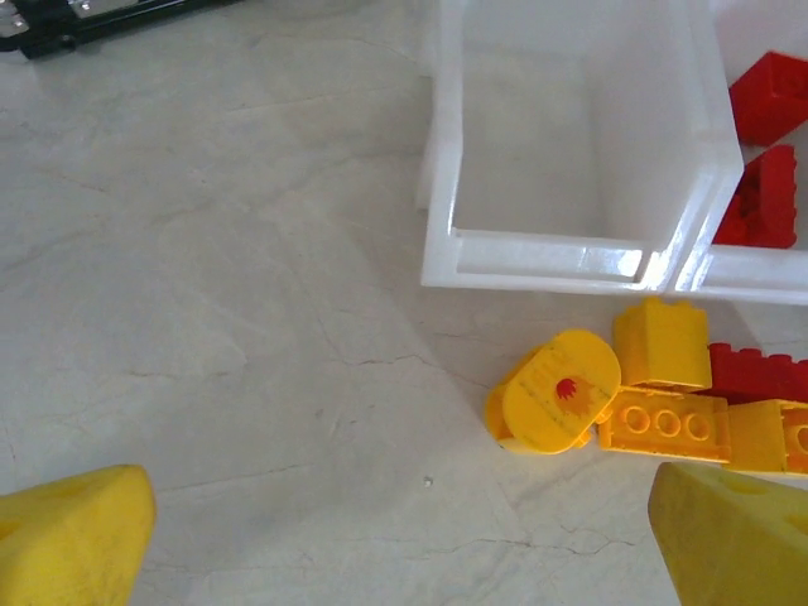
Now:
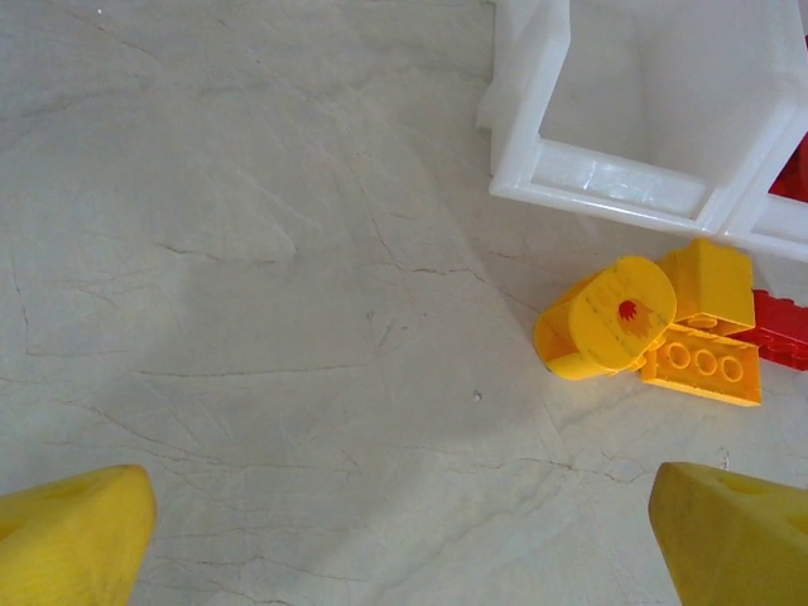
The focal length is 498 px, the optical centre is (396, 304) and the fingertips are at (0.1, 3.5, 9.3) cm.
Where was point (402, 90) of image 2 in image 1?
[341, 183]
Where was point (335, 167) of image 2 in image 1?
[279, 272]
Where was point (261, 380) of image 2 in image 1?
[220, 488]
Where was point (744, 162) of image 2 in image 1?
[676, 223]
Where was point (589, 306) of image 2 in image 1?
[524, 390]
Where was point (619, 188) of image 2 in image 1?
[551, 264]
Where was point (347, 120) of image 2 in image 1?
[290, 223]
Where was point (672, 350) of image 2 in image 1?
[629, 414]
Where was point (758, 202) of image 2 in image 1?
[703, 256]
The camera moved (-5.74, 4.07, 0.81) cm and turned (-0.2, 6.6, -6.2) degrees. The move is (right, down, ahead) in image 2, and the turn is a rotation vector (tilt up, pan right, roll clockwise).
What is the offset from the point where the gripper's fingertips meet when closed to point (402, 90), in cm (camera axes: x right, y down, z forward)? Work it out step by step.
In image 1: (341, 183)
Lens distortion: small
Without the rotation = (341, 183) rotated by (0.2, -6.6, 6.2) degrees = (296, 170)
Parallax in x = 296 − 402 = -106 px
Pixels from centre = 296 − 396 = -100 px
Depth = (focal length × move right − pixels from centre × move ahead) / parallax = (498 × (-5.74) − (-100) × 0.81) / (-106) = (-2858.52 − (-81)) / (-106) = -2777.52 / (-106) = 26.2 cm
Right of the camera = (x − centre x) × depth / focal length = (402 − 396) × 26.2 / 498 = 0.3 cm
Down from the camera = (y − centre y) × depth / focal length = (90 − 304) × 26.2 / 498 = -11.3 cm
Offset = (right, down, depth) − fingertips = (0.3, -11.3, 26.2) − (0.1, 3.5, 9.3) = (0.2, -14.8, 16.9) cm
Between the fingers? no
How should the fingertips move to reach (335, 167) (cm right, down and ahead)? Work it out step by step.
In image 1: (279, 272)
Lens distortion: small
Without the rotation = (279, 272) rotated by (0.2, -6.6, 6.2) degrees = (221, 253)
Parallax in x = 221 − 335 = -114 px
Pixels from centre = 221 − 396 = -175 px
Depth = (focal length × move right − pixels from centre × move ahead) / parallax = (498 × (-5.74) − (-175) × 0.81) / (-114) = (-2858.52 − (-141.75)) / (-114) = -2716.77 / (-114) = 23.8 cm
Right of the camera = (x − centre x) × depth / focal length = (335 − 396) × 23.8 / 498 = -2.9 cm
Down from the camera = (y − centre y) × depth / focal length = (167 − 304) × 23.8 / 498 = -6.5 cm
Offset = (right, down, depth) − fingertips = (-2.9, -6.5, 23.8) − (0.1, 3.5, 9.3) = (-3.0, -10.0, 14.5) cm
Between the fingers? no
